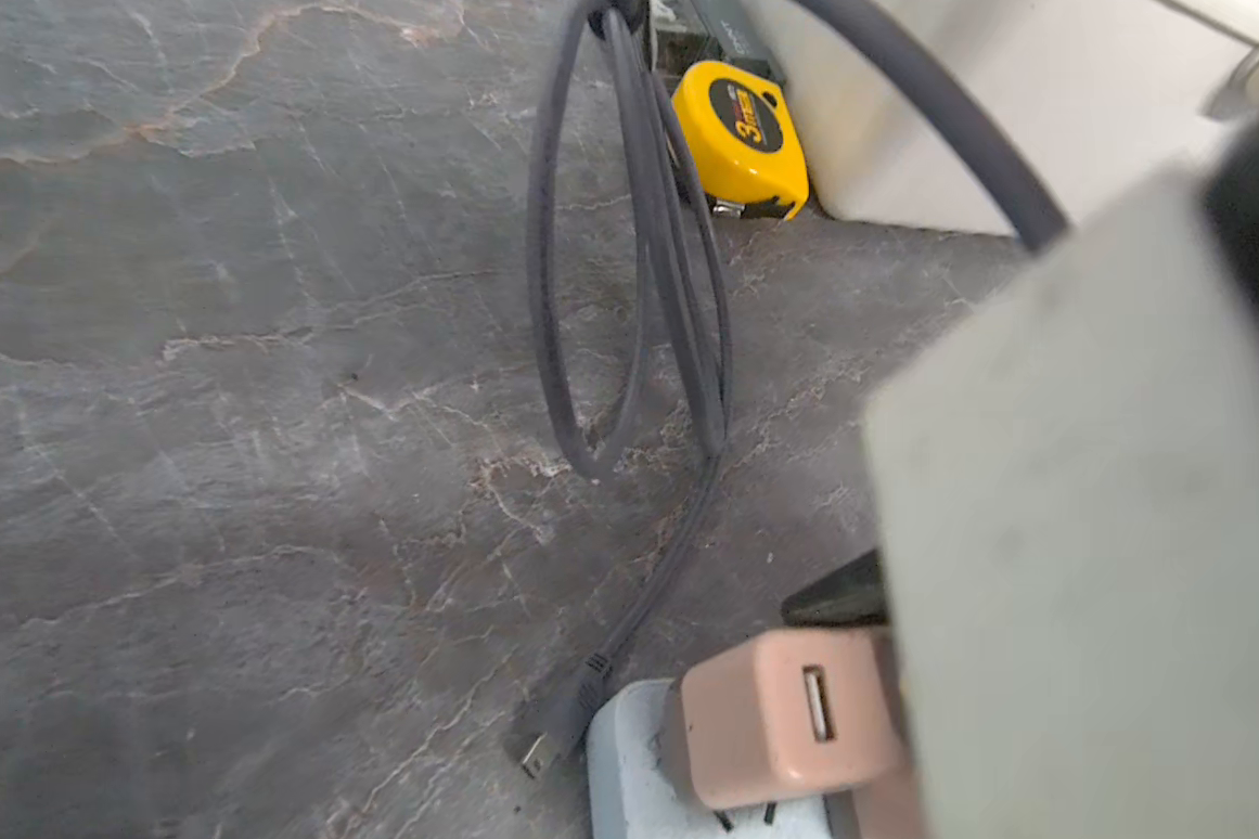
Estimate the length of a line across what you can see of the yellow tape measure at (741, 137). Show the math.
Real size: about 6.2 cm
Endpoints: (713, 60), (770, 217)
Size in pixels = sqrt((770 - 713)^2 + (217 - 60)^2) = 167 px
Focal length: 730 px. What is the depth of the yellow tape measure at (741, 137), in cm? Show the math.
Depth = focal length * real size / size in pixels = 730 * 6.2 / 167 = 27.1 cm
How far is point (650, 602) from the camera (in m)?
0.205
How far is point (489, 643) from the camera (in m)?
0.184
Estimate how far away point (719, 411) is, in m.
0.243
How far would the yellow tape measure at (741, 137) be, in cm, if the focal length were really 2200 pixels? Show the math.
Depth = focal length * real size / size in pixels = 2200 * 6.2 / 167 = 81.7 cm
